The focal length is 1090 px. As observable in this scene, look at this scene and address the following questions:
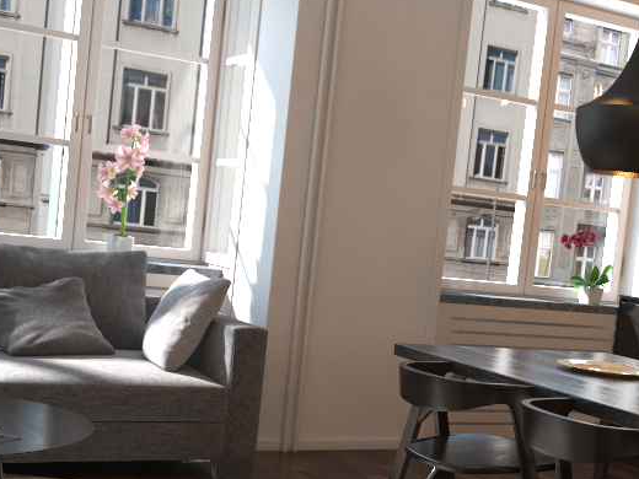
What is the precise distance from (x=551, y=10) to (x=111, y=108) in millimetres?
50508

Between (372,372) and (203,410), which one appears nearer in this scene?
(203,410)

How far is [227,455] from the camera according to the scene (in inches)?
176

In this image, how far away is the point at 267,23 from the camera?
17.8 feet

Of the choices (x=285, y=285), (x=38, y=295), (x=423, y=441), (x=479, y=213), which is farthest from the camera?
(x=479, y=213)

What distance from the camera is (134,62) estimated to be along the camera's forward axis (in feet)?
181

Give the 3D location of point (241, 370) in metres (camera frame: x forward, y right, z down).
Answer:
(4.48, -0.32, 0.54)

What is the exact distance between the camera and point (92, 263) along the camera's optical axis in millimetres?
5108

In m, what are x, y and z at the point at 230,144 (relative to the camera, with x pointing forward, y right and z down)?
(30.04, -2.40, -2.57)

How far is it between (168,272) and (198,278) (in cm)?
79

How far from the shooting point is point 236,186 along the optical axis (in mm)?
5607

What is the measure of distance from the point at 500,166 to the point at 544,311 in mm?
48291

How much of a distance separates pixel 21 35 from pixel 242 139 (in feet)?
178

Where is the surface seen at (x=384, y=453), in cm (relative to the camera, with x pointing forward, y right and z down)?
(535, 32, 107)

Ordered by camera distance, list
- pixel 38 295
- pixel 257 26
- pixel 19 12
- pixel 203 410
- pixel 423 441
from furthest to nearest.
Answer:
pixel 19 12 → pixel 257 26 → pixel 38 295 → pixel 203 410 → pixel 423 441

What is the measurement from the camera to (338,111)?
17.2 ft

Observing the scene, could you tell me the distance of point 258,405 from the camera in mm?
4530

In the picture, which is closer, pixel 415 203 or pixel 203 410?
pixel 203 410

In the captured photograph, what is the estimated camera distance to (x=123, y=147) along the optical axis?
549 centimetres

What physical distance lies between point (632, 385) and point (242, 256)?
2.38 m

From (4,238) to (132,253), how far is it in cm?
74

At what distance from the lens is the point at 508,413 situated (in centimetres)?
578

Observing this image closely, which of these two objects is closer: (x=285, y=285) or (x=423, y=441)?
(x=423, y=441)
